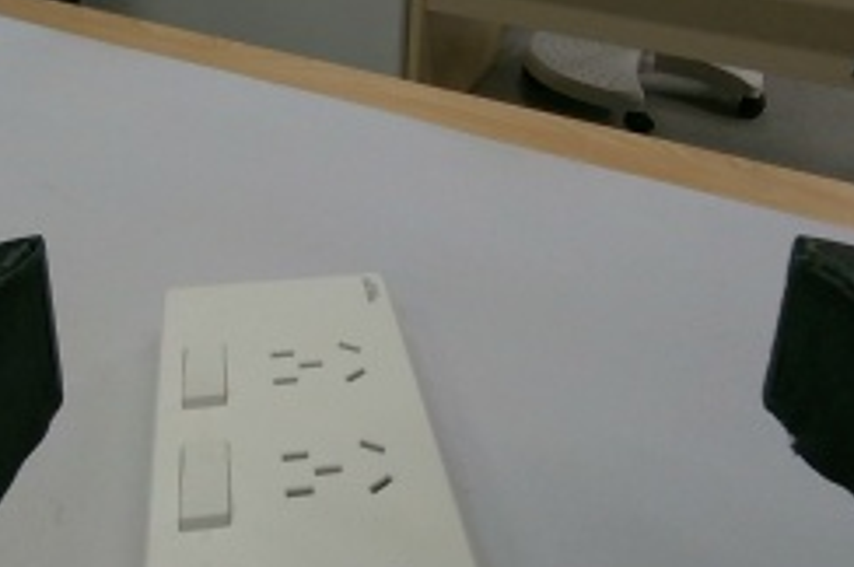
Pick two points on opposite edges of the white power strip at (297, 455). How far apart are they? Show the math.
Actual span ≈ 8.3 cm
Edge pixels: (155, 455), (435, 455)
Apparent span = 435 − 155 = 280 px
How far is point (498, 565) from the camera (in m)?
0.223
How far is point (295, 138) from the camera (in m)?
0.448
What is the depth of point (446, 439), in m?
0.262
